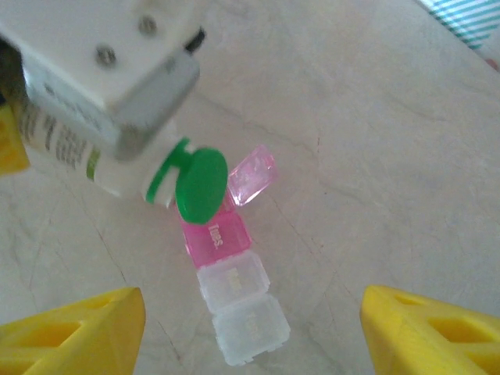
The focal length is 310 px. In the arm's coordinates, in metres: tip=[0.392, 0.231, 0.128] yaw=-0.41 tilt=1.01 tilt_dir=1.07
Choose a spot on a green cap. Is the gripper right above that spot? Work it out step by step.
Green cap: pixel (201, 180)
Where the gripper would land: (228, 336)
Error right in the image ≈ -0.019 m
Error up in the image ≈ 0.064 m
Image right, in the arm's axes = (cos(yaw), sin(yaw)) = (cos(-0.41), sin(-0.41)) = (0.917, -0.399)
Image up, in the arm's axes = (-sin(yaw), cos(yaw)) = (0.399, 0.917)
Move = error right * image right + error up * image up = -0.019 * (0.917, -0.399) + 0.064 * (0.399, 0.917) = (0.008, 0.066) m
Goal = tip + move = (0.392, 0.231) + (0.008, 0.066) = (0.400, 0.297) m
Length of the move = sqrt(0.008^2 + 0.066^2) = 0.066 m
Lined up (within 0.02 m)? 0.066 >= 0.02, so no
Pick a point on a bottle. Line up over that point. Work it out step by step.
Bottle: pixel (173, 168)
Where the gripper would land: (228, 336)
Error right in the image ≈ -0.032 m
Error up in the image ≈ 0.064 m
Image right, in the arm's axes = (cos(yaw), sin(yaw)) = (cos(-0.41), sin(-0.41)) = (0.917, -0.399)
Image up, in the arm's axes = (-sin(yaw), cos(yaw)) = (0.399, 0.917)
Move = error right * image right + error up * image up = -0.032 * (0.917, -0.399) + 0.064 * (0.399, 0.917) = (-0.004, 0.071) m
Goal = tip + move = (0.392, 0.231) + (-0.004, 0.071) = (0.388, 0.302) m
Length of the move = sqrt((-0.004)^2 + 0.071^2) = 0.071 m
Lined up before moving (within 0.02 m)? 0.071 >= 0.02, so no
